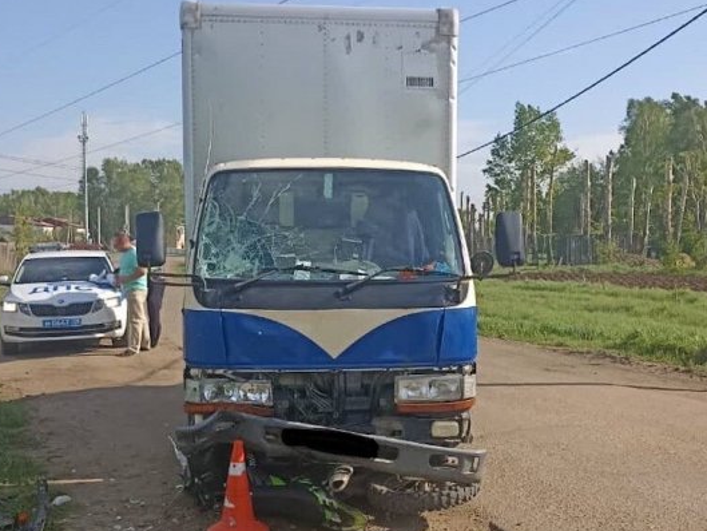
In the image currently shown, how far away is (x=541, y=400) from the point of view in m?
10.2

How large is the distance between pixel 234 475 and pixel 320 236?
5.38ft

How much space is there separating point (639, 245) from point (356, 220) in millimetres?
54577

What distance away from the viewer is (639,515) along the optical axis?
5.92 m

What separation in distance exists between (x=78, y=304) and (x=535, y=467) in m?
9.02

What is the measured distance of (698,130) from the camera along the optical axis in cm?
7197

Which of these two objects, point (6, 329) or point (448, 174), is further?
point (6, 329)

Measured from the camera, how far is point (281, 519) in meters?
5.84

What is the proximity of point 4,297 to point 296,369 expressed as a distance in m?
10.4

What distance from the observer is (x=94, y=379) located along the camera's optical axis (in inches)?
470

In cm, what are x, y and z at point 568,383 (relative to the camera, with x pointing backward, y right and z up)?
(-1160, 275, -151)

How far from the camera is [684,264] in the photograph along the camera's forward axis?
127 feet

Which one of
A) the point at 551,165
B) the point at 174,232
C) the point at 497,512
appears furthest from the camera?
the point at 551,165

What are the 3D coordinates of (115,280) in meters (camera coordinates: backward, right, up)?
(-15.05, -3.88, -0.24)

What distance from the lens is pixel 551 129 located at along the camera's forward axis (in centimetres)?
5521

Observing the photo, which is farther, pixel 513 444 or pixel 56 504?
pixel 513 444

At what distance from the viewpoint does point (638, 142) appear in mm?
72867

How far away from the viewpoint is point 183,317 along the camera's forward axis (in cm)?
577

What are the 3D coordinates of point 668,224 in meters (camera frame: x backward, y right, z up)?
(-45.72, 15.97, 2.10)

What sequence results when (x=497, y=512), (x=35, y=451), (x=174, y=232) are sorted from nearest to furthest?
1. (x=497, y=512)
2. (x=35, y=451)
3. (x=174, y=232)

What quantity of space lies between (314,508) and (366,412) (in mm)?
638

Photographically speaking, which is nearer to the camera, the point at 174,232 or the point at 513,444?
the point at 513,444

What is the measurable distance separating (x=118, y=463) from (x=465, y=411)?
3389mm
